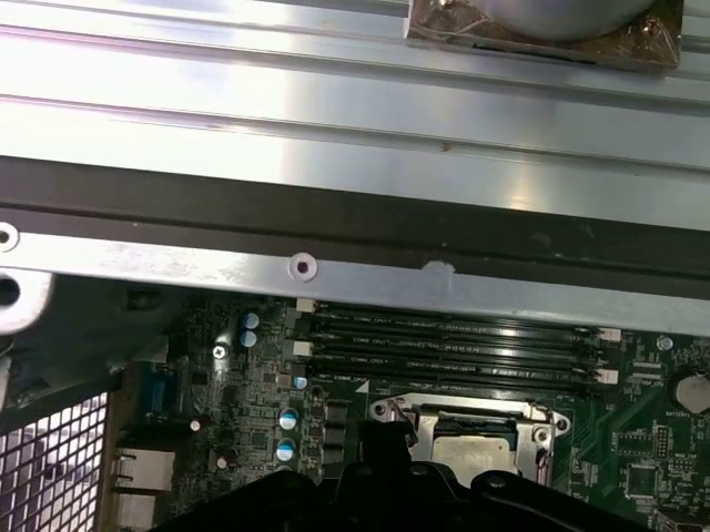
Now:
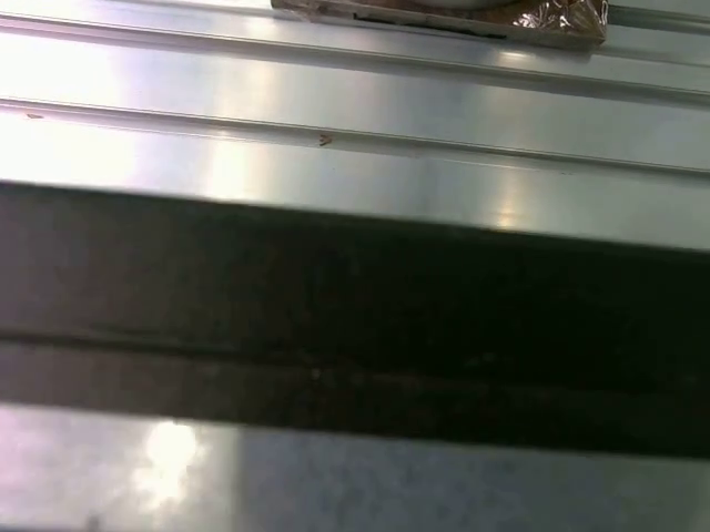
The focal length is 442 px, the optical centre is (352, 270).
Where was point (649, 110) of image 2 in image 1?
out of view
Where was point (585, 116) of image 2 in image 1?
[657, 129]
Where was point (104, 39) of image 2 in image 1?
[271, 63]
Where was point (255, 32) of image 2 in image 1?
[393, 58]
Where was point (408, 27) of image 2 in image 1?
[516, 54]
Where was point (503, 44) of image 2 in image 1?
[592, 69]
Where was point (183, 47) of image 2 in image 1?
[334, 69]
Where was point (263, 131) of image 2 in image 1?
[399, 139]
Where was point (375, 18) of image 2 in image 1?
[491, 47]
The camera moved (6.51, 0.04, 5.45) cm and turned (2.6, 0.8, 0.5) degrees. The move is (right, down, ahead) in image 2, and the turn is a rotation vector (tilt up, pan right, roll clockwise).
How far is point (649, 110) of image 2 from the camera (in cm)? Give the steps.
Match in image 1: out of view, so can't triangulate
Estimated depth ≈ 21.3 cm
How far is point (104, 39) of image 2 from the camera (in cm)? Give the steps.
Match in image 1: (271, 63)
Lens distortion: small
Without the rotation = (271, 63) rotated by (-2.6, -0.8, -0.5) degrees = (265, 87)
Parallax in x = 265 - 104 = 161 px
Pixels from centre = 265 - 352 = -87 px
Depth = (focal length × move right - pixels from centre × move ahead) / parallax = (442 × 6.51 - (-87) × 5.45) / 161 = (2877.42 - (-474.15)) / 161 = 3351.57 / 161 = 20.8 cm
